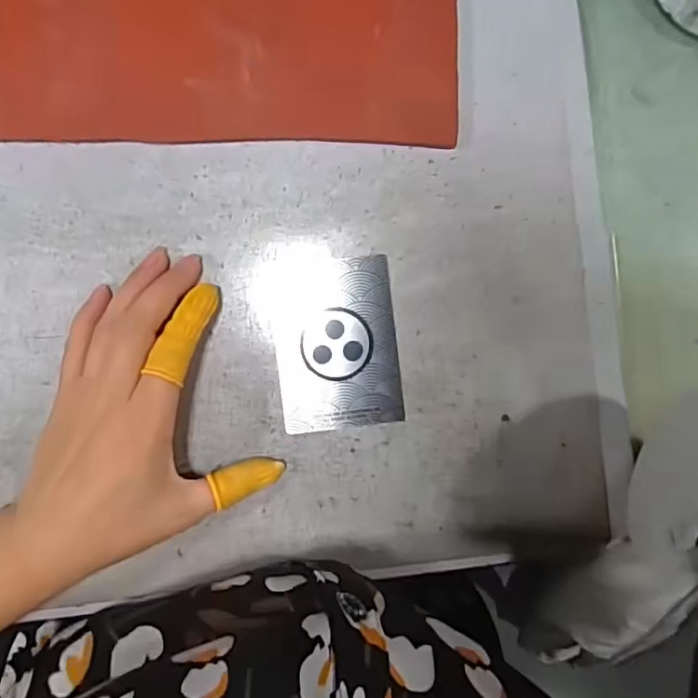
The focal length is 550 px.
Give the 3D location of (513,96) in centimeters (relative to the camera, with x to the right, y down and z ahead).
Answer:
(8.6, -13.3, 27.6)

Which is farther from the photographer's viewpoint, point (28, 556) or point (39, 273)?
point (39, 273)

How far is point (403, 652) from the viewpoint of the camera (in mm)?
204

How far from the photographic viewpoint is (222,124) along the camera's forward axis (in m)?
0.267

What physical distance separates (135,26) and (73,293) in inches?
5.50

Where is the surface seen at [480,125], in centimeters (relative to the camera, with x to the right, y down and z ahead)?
(6.9, -11.7, 27.7)

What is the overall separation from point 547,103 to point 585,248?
78 mm

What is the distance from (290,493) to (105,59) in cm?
24.2

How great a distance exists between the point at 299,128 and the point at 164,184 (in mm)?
76

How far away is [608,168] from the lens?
0.284 metres

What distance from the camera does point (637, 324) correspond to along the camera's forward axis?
296 millimetres

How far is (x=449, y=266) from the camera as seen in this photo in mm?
285

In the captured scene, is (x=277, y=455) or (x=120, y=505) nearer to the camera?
(x=120, y=505)

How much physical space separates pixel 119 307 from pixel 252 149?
10.4 centimetres

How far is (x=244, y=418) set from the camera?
0.292 metres

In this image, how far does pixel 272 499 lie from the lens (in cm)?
29.4

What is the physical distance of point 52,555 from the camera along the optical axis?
0.254 metres

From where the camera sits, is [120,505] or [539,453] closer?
[120,505]

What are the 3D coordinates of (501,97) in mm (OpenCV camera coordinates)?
(80, -132, 276)

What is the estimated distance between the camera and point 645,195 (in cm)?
28.8

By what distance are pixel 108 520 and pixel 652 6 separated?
0.372m
